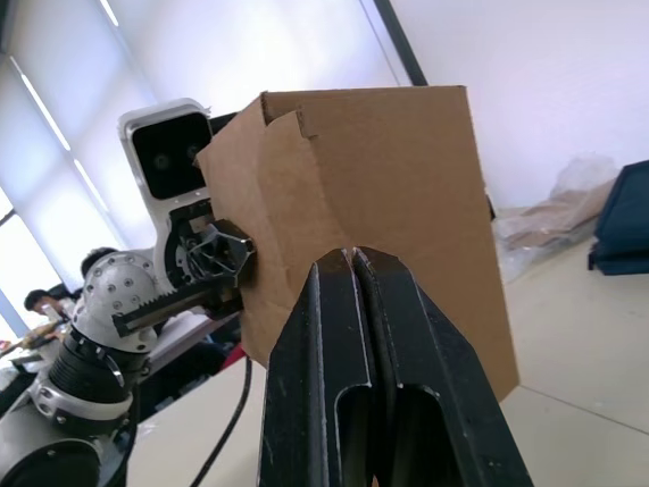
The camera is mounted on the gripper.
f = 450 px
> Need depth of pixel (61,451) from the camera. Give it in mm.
270 millimetres.
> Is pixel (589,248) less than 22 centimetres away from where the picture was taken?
No.
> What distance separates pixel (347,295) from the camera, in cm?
7.2 centimetres.
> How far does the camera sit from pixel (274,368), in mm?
64 millimetres.
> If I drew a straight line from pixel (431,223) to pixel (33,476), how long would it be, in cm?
28.4 centimetres.
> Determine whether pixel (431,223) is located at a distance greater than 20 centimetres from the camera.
No.
